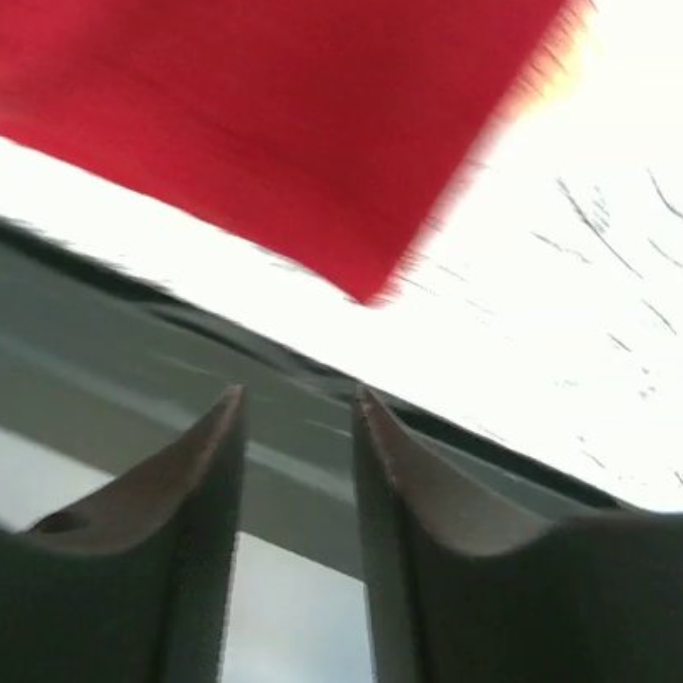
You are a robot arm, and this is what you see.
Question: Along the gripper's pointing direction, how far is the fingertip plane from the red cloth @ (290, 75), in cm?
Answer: 5.3 cm

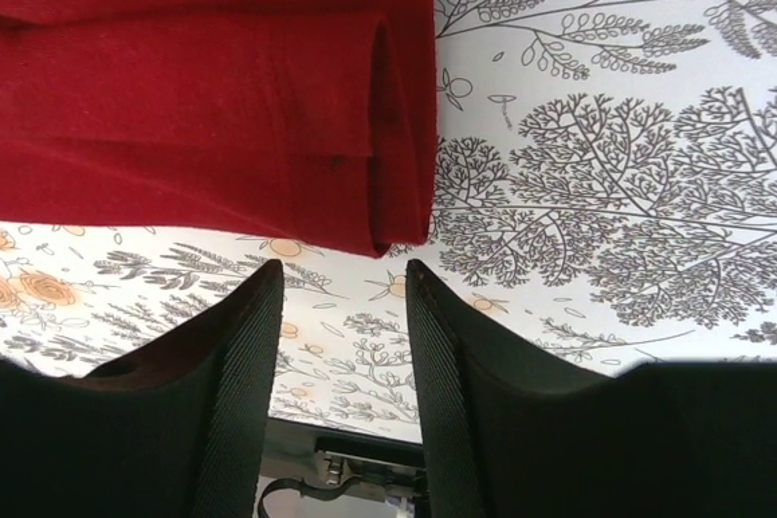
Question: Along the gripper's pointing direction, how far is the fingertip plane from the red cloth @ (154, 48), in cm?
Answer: 2.8 cm

